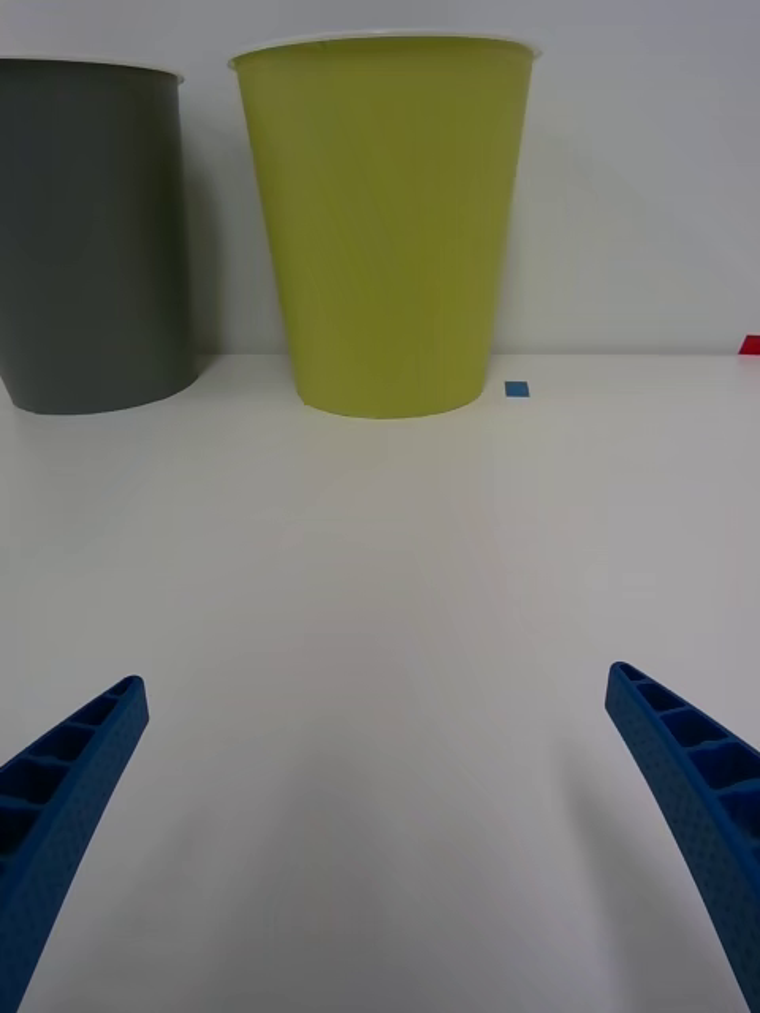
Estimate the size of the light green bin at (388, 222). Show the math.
Actual size ~ 22.9 cm
Edge pixels: (383, 37), (383, 418)
Apparent size = 418 - 37 = 381 px
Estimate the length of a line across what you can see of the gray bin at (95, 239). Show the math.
Actual size ~ 23.3 cm
Edge pixels: (98, 64), (98, 412)
Apparent size = 412 - 64 = 348 px
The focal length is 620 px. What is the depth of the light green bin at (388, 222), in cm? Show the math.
Distance = focal length * actual size / apparent size = 620 * 22.9 / 381 = 37.3 cm
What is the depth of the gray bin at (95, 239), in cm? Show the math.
Distance = focal length * actual size / apparent size = 620 * 23.3 / 348 = 41.5 cm
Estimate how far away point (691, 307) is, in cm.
57.4
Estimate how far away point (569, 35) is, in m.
0.477
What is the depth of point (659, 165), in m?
0.517
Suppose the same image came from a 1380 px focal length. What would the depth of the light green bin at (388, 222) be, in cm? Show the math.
Distance = focal length * actual size / apparent size = 1380 * 22.9 / 381 = 82.9 cm
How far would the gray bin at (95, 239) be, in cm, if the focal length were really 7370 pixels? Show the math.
Distance = focal length * actual size / apparent size = 7370 * 23.3 / 348 = 493.5 cm
